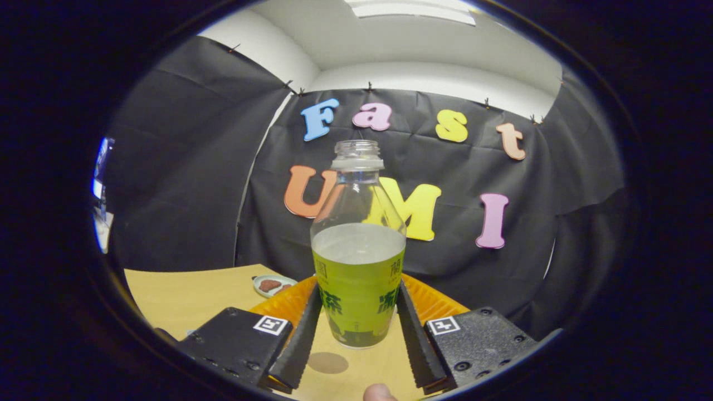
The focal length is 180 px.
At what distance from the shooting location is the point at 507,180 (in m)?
0.650

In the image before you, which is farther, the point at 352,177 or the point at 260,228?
the point at 260,228

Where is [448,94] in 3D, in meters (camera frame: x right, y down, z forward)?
(0.555, -0.804, 0.832)

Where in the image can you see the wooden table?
(189, 295)

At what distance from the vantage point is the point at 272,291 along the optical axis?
0.523 meters

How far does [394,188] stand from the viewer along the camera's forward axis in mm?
799

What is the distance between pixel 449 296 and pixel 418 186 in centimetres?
59.2

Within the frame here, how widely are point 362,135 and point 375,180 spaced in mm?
880

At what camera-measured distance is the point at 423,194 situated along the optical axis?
0.761 m

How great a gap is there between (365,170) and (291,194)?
88.4 cm

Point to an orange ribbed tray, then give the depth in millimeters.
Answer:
(284, 303), 87 millimeters

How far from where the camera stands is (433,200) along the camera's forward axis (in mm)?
744

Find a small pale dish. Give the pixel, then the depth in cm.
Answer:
[273, 285], 56.6 cm

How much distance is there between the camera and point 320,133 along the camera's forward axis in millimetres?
957

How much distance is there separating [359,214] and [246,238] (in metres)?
1.107

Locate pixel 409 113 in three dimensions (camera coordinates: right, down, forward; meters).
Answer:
(0.268, -0.582, 0.852)

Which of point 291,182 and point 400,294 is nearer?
point 400,294

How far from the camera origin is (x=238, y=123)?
819mm

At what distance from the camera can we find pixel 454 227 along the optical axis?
2.257ft

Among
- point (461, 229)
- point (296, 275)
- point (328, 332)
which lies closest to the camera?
point (328, 332)

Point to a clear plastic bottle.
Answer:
(358,278)
